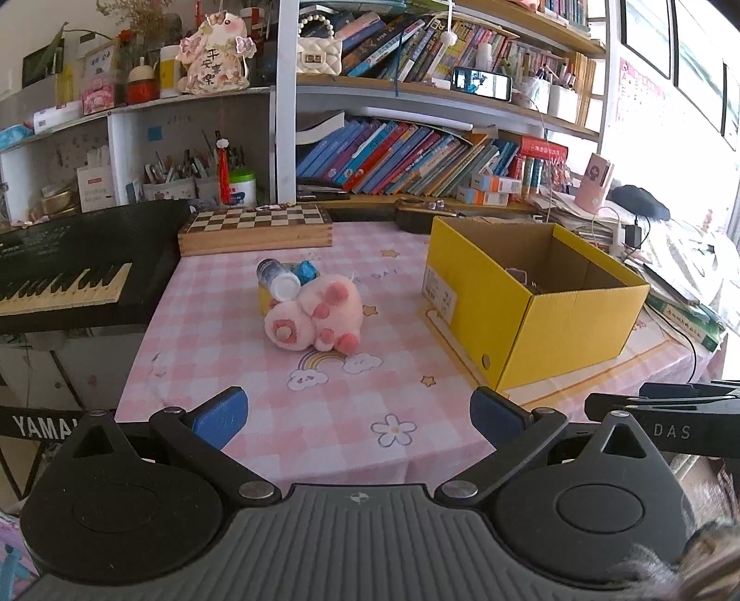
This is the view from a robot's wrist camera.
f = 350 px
The z-distance from the camera to the spot at pixel (x=176, y=194) is 77.0 centimetres.
The estimated distance from the spot at pixel (x=256, y=105) to the spot at pixel (x=398, y=119) is 39.7 centimetres.
Of the spot at pixel (x=231, y=397) and the spot at pixel (x=398, y=119), the one with the larger depth is the spot at pixel (x=398, y=119).
Looking through the camera, the spot at pixel (x=192, y=151) is about 80.9 centimetres away.
